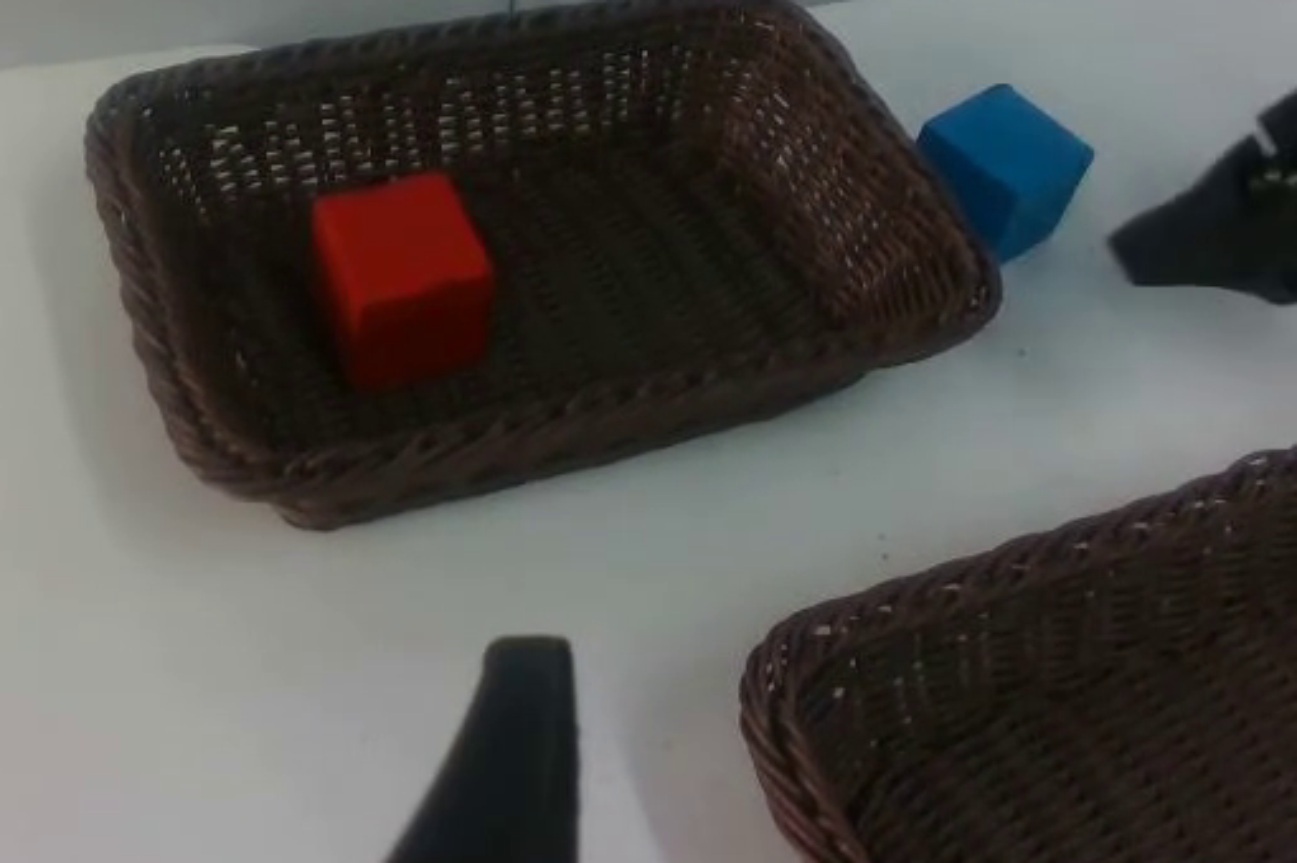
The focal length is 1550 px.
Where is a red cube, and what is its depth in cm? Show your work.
Location: (399, 272)
Edge pixels: (386, 184), (430, 377)
Apparent span = sqrt((430 - 386)^2 + (377 - 184)^2) = 198 px
True span: about 7.0 cm
Distance from the camera = focal length * true span / apparent span = 1550 * 7.0 / 198 = 54.8 cm
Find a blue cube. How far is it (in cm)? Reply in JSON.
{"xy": [1008, 168], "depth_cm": 61.0}
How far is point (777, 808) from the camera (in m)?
0.420
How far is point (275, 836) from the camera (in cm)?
46.2
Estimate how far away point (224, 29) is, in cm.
68.3
